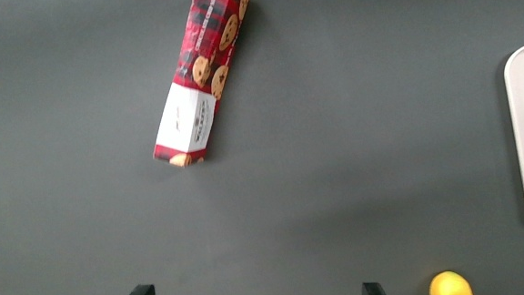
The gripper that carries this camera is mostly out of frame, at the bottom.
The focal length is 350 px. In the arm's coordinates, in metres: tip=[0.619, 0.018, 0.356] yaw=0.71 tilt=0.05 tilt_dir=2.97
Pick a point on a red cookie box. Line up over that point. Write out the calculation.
Red cookie box: at (204, 59)
Spot straight below the gripper: (279, 176)
Gap right in the picture ≈ -0.081 m
Gap up in the picture ≈ 0.148 m
Picture right, in the arm's axes = (cos(yaw), sin(yaw)) = (cos(0.71), sin(0.71)) = (0.758, 0.652)
Picture up, in the arm's axes = (-sin(yaw), cos(yaw)) = (-0.652, 0.758)
Move = gap right · picture right + gap up · picture up = -0.081 · (0.758, 0.652) + 0.148 · (-0.652, 0.758) = (-0.158, 0.059) m
Goal = tip + move = (0.619, 0.018) + (-0.158, 0.059) = (0.461, 0.077) m
Distance to move = √((-0.158)² + 0.059²) = 0.169 m
Lined up to begin with (within 0.02 m)? 0.169 ≥ 0.02, so no
